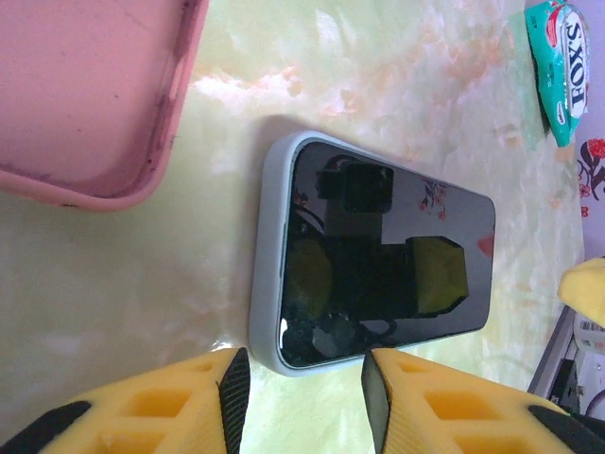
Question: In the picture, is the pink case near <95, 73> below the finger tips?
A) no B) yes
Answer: A

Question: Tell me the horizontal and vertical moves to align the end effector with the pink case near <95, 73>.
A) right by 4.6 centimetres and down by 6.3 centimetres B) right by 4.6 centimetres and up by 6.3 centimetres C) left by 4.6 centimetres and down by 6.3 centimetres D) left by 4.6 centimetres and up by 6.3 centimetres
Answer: D

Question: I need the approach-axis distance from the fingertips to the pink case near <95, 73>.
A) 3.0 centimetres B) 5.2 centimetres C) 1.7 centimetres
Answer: C

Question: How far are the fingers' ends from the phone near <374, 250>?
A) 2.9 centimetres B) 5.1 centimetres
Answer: B

